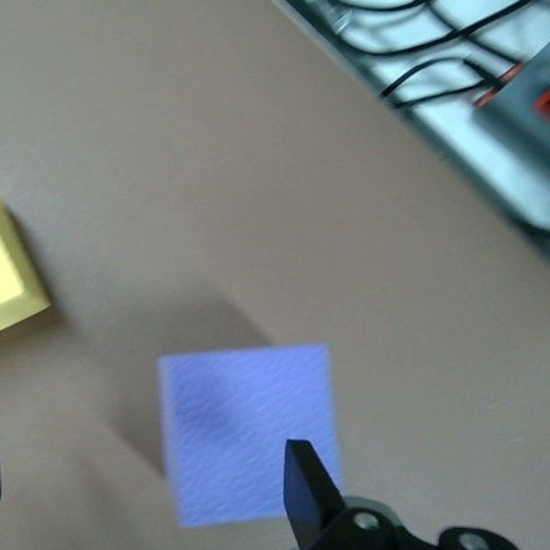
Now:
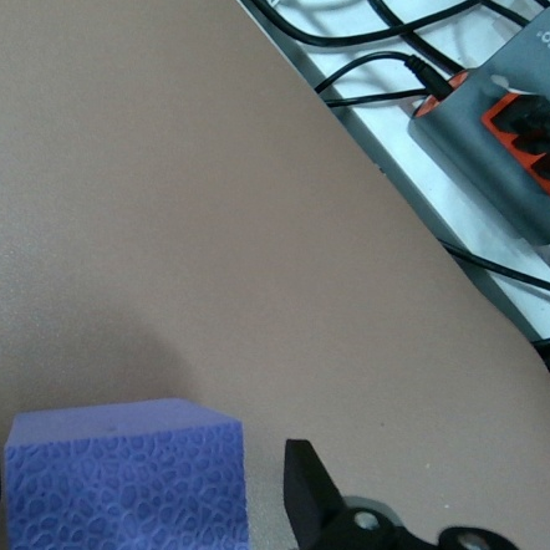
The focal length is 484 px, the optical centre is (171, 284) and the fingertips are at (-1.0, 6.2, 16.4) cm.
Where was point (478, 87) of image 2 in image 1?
[531, 78]
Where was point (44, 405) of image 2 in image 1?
[177, 351]
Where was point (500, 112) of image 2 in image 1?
out of view
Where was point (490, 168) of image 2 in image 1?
[548, 147]
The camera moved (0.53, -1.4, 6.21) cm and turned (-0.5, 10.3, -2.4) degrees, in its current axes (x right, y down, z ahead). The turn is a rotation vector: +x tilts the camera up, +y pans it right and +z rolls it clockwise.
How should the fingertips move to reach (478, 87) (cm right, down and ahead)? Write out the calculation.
Match in image 1: (531, 78)
Lens distortion: small
Corrected for the turn = (531, 78) rotated by (0.5, -10.3, 2.4) degrees = (419, 107)
Disparity in x = 419 - 478 = -59 px
Pixels from centre = 419 - 171 = 248 px
Depth = (focal length * move right - pixels from centre * move ahead) / disparity = (484 * 0.53 - 248 * 6.21) / (-59) = (256.52 - 1540.08) / (-59) = -1283.56 / (-59) = 21.8 cm
Right of the camera ≈ 14.0 cm
Down from the camera ≈ -8.9 cm
From the fingertips = (right, down, depth) - fingertips = (14.0, -8.9, 21.8) - (-1.0, 6.2, 16.4) = (15.0, -15.1, 5.4) cm
If I closed now, would that point be between the fingertips? no
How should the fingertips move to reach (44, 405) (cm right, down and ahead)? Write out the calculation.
Match in image 1: (177, 351)
Lens distortion: small
Corrected for the turn = (177, 351) rotated by (0.5, -10.3, 2.4) degrees = (87, 346)
Disparity in y = 346 - 405 = -59 px
Pixels from centre = 346 - 284 = 62 px
Depth = (focal length * move down - pixels from centre * move ahead) / disparity = (484 * (-1.4) - 62 * 6.21) / (-59) = (-677.6 - 385.02) / (-59) = -1062.62 / (-59) = 18.0 cm
Right of the camera = (x - centre x) * depth / focal length = (44 - 171) * 18.0 / 484 = -4.7 cm
Down from the camera = (y - centre y) * depth / focal length = (405 - 284) * 18.0 / 484 = 4.5 cm
From the fingertips = (right, down, depth) - fingertips = (-4.7, 4.5, 18.0) - (-1.0, 6.2, 16.4) = (-3.7, -1.7, 1.6) cm
If I closed now, would that point be between the fingertips? no
